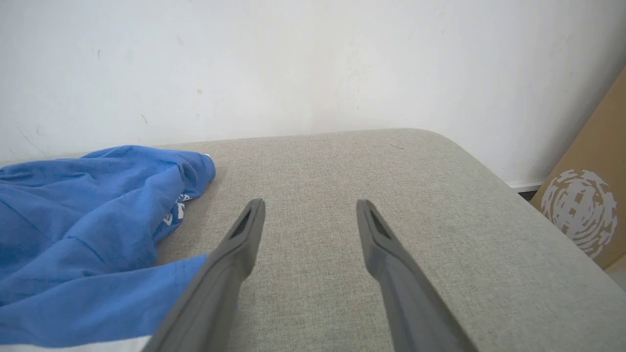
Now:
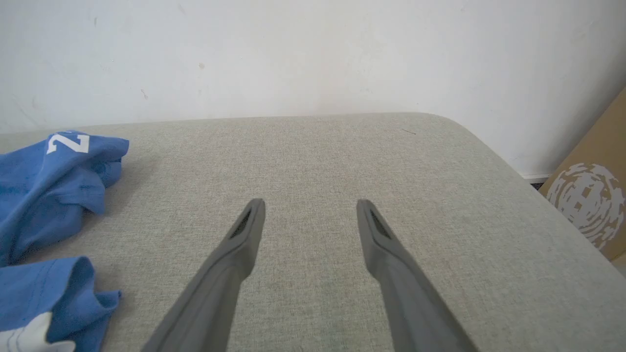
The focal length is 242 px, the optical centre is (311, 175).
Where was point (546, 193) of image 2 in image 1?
[539, 200]
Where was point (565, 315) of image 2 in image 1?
[550, 317]
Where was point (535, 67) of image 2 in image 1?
[517, 81]
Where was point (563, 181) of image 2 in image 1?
[556, 188]
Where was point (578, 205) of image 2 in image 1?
[572, 211]
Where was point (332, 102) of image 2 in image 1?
[325, 121]
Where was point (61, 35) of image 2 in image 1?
[65, 67]
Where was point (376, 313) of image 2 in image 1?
[365, 321]
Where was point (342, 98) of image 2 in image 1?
[334, 116]
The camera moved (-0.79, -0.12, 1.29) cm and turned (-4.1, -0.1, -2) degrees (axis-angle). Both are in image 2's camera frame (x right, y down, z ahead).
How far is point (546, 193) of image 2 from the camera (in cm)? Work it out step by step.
Match in image 1: (539, 200)
Lens distortion: too large to triangulate
Depth: about 66.1 cm
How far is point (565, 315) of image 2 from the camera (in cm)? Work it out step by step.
Match in image 1: (550, 317)
Lens distortion: too large to triangulate
Depth: about 15.4 cm
